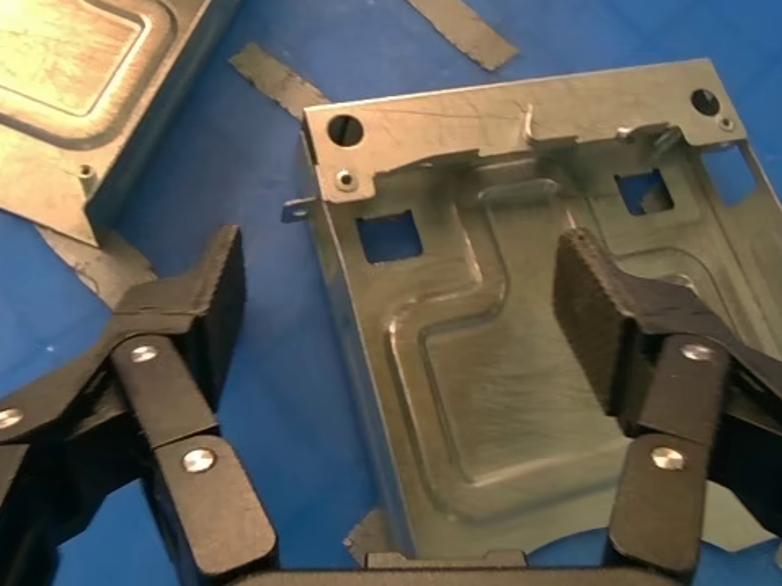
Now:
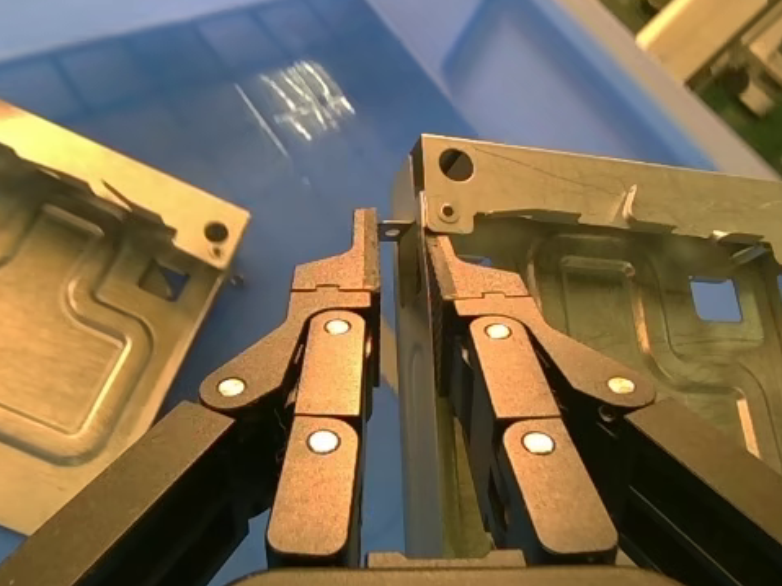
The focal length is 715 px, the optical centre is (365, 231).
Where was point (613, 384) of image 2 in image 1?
on the gripper
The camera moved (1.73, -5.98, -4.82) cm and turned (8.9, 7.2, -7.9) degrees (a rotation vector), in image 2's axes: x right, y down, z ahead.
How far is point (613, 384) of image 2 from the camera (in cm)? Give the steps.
Match in image 1: it moves with the camera, so can't triangulate
Estimated depth ≈ 9.7 cm
